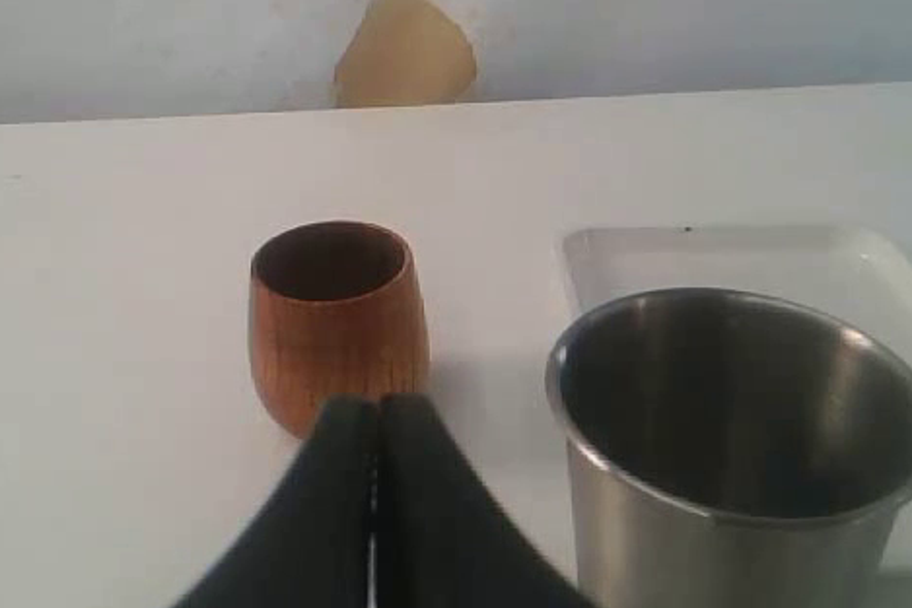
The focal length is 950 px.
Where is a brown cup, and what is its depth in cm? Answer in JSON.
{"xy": [337, 323], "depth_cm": 35.5}
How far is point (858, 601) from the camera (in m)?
0.257
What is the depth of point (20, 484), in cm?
39.8
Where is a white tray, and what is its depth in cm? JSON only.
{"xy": [842, 270], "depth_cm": 50.1}
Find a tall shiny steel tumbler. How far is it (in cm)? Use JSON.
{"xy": [753, 441], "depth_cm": 31.9}
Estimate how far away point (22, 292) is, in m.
0.520
